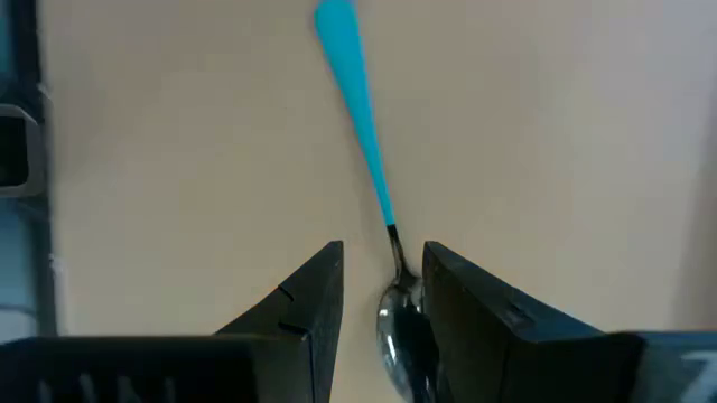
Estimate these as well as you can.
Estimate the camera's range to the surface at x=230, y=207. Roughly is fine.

202 mm

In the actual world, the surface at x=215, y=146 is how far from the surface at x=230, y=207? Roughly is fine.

34 mm

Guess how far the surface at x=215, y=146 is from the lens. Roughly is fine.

197 mm

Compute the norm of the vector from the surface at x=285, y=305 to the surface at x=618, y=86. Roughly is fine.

183 mm

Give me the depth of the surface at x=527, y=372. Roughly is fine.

53 mm

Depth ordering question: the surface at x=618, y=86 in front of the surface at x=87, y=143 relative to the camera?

Yes

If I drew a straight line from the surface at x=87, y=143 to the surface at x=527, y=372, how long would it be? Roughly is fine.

243 mm

